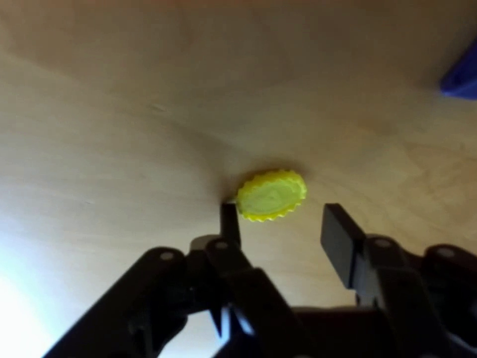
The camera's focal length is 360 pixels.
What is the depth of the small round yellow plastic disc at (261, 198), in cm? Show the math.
Physical size ~ 3.0 cm
Edges: (237, 207), (304, 183)
Size in pixels = sqrt((304 - 237)**2 + (207 - 183)**2) = 71 px
Distance from the camera = focal length * physical size / size in pixels = 360 * 3.0 / 71 = 15.2 cm
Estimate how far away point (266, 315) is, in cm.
8.4
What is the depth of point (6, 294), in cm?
18.5
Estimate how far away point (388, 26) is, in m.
0.108
